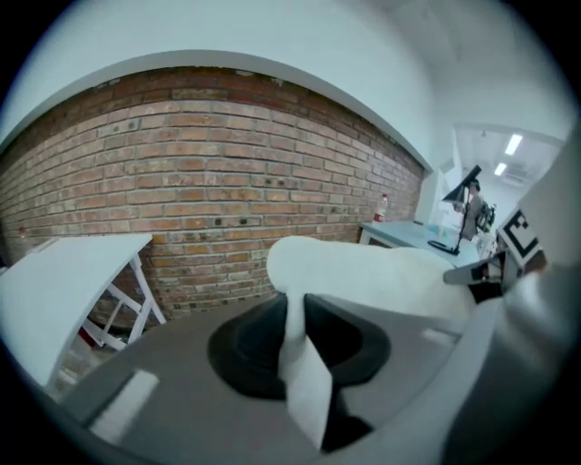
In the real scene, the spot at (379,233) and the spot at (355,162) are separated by 0.477 metres, point to point.
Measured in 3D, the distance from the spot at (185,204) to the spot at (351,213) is 0.912 metres.
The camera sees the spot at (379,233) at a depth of 0.798 metres.
